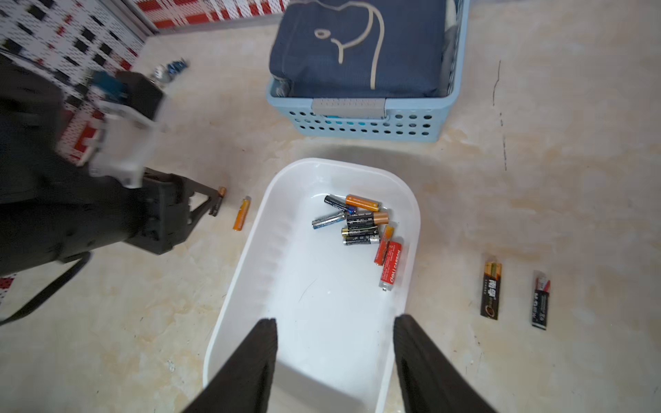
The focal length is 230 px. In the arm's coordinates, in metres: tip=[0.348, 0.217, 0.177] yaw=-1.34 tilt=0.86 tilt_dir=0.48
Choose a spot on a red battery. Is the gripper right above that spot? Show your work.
Red battery: at (393, 253)
Where the gripper would land: (377, 313)
Error right in the picture ≈ 0.022 m
Error up in the picture ≈ 0.056 m
Picture right, in the arm's axes = (cos(yaw), sin(yaw)) = (cos(-1.34), sin(-1.34)) = (0.229, -0.973)
Picture up, in the arm's axes = (-sin(yaw), cos(yaw)) = (0.973, 0.229)
Move = error right × picture right + error up × picture up = 0.022 × (0.229, -0.973) + 0.056 × (0.973, 0.229) = (0.060, -0.009) m
New position = tip + move = (0.348, 0.217) + (0.060, -0.009) = (0.408, 0.208) m
Distance to move = √(0.060² + (-0.009)²) = 0.061 m
Lined up (within 0.02 m)? 0.061 ≥ 0.02, so no
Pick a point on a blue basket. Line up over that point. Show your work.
Blue basket: at (414, 119)
Where the gripper would land: (377, 313)
Error right in the picture ≈ 0.055 m
Error up in the picture ≈ 0.183 m
Picture right, in the arm's axes = (cos(yaw), sin(yaw)) = (cos(-1.34), sin(-1.34)) = (0.229, -0.973)
Picture up, in the arm's axes = (-sin(yaw), cos(yaw)) = (0.973, 0.229)
Move = error right × picture right + error up × picture up = 0.055 × (0.229, -0.973) + 0.183 × (0.973, 0.229) = (0.191, -0.012) m
New position = tip + move = (0.348, 0.217) + (0.191, -0.012) = (0.539, 0.205) m
Distance to move = √(0.191² + (-0.012)²) = 0.191 m
Lined up already (within 0.02 m)? 0.191 ≥ 0.02, so no
